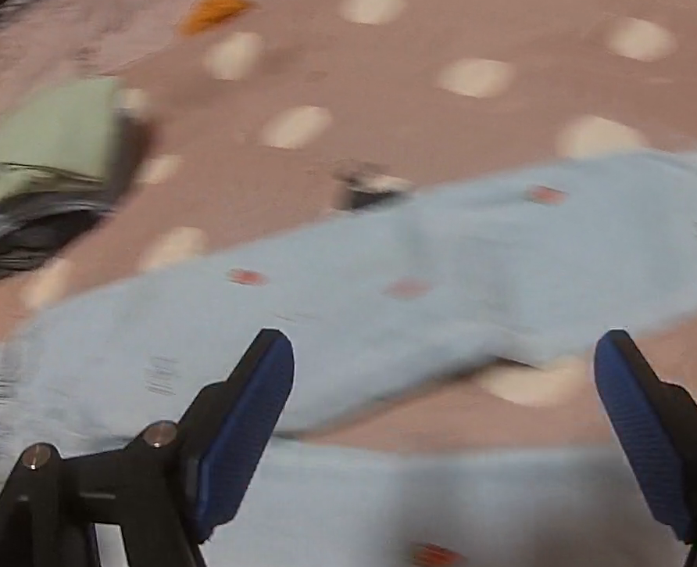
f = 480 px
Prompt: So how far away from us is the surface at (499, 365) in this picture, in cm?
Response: about 26.2 cm

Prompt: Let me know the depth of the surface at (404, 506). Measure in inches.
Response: about 9.1 in

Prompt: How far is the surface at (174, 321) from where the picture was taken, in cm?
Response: about 34.6 cm

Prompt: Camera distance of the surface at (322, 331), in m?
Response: about 0.292 m

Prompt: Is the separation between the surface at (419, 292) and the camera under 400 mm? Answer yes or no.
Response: yes

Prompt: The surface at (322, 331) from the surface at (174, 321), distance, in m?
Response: about 0.128 m

